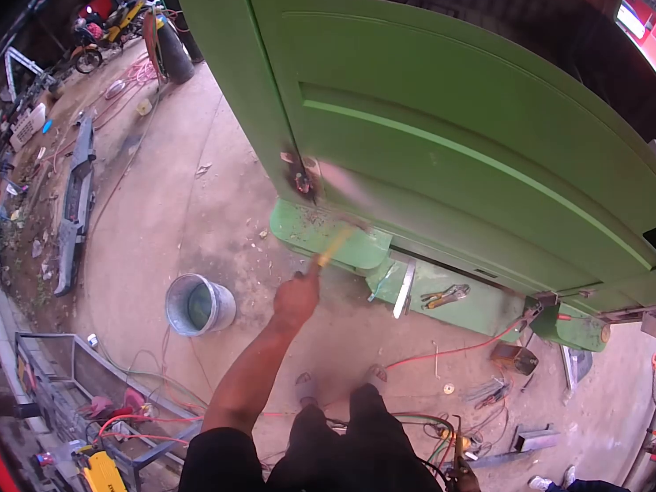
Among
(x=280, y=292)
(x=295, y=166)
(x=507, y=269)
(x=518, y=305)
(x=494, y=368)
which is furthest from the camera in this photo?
(x=494, y=368)

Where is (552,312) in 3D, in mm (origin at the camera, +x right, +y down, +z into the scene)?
(797, 231, 691)

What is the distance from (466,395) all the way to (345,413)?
0.68 m

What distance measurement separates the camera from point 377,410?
39.27 inches

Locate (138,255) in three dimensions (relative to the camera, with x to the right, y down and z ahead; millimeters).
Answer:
(-1322, 51, 1537)

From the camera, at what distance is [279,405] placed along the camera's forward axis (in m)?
1.28

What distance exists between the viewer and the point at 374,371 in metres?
1.27

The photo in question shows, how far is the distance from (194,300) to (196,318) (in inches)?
3.93

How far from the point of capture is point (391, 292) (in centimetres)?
101.5

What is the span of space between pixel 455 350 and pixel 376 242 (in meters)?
0.89

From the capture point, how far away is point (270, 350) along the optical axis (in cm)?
44.1

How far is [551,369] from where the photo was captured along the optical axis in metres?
1.11

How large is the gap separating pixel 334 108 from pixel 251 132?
230 mm

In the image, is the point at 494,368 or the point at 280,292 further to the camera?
the point at 494,368

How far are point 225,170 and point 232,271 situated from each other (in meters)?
0.71

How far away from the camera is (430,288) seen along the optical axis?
103.2cm

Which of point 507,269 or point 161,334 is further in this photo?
point 161,334

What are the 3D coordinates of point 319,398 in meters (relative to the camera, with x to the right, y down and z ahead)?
(-0.054, 0.816, 1.279)

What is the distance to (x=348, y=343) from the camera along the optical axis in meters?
1.31

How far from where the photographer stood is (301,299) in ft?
1.71

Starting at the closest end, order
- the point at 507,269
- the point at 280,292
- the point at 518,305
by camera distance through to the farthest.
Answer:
the point at 280,292 → the point at 507,269 → the point at 518,305

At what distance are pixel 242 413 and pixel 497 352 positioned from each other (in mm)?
1358
